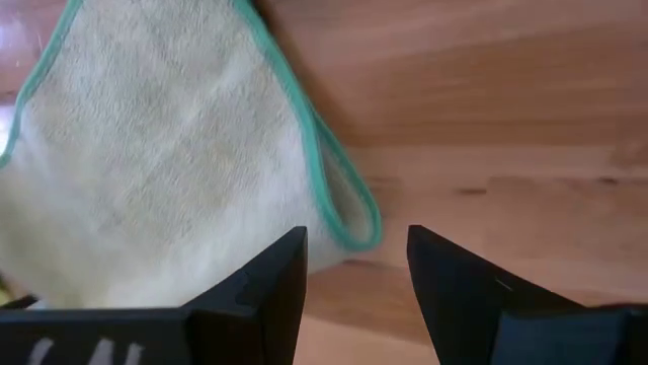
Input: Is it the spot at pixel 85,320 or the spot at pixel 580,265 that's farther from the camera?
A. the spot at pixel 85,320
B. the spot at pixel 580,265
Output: B.
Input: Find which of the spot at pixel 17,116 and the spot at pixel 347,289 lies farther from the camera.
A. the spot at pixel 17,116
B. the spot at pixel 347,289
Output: A.
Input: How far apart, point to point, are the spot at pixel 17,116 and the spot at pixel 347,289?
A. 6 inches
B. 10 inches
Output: B.
